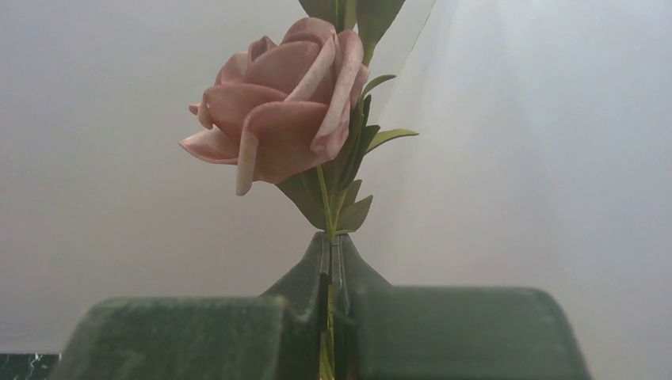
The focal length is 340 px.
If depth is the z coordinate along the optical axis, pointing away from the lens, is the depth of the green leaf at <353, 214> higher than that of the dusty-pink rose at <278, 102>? yes
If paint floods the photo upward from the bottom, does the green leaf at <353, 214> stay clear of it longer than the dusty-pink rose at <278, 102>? no
